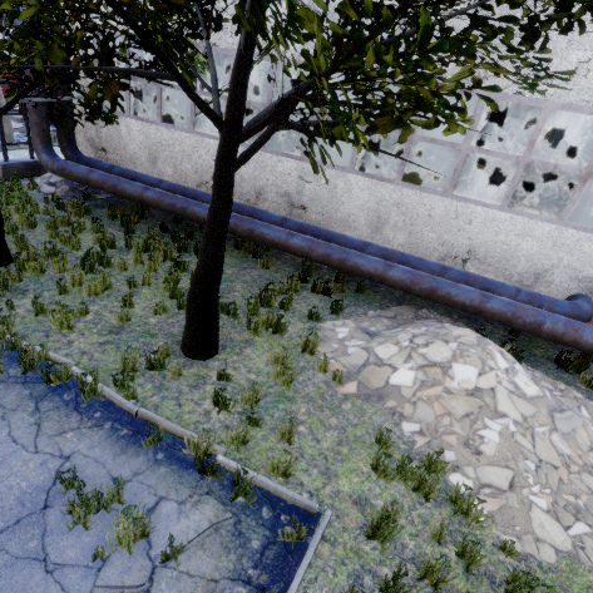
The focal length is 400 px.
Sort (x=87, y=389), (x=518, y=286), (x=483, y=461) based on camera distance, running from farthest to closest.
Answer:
(x=518, y=286) > (x=483, y=461) > (x=87, y=389)

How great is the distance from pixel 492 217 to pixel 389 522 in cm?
794

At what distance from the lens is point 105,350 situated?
7.11 metres

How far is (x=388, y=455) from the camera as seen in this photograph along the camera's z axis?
225 inches

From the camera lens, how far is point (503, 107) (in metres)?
18.9

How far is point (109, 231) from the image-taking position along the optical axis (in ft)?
37.9

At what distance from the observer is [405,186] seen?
10801mm

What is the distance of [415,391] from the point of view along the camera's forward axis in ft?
23.7

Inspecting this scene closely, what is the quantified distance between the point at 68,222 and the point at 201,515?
382 inches

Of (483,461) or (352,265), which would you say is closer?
(483,461)

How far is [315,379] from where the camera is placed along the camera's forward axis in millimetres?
7544

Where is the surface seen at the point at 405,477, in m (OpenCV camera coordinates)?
(1.54, 2.57, 5.87)

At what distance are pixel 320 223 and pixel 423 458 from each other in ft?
24.6

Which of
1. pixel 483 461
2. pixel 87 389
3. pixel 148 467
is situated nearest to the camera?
pixel 148 467

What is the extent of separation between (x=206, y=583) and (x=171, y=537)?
601mm

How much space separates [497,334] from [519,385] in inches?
126

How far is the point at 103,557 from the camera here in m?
4.22

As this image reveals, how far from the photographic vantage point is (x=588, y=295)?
1019 centimetres

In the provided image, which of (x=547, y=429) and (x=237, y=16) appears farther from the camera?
(x=547, y=429)

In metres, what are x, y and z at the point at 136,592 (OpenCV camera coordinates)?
(-1.67, 3.05, 4.09)

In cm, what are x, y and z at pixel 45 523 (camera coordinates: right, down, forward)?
(-283, 255, 438)

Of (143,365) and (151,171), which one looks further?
(151,171)

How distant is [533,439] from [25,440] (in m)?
7.64
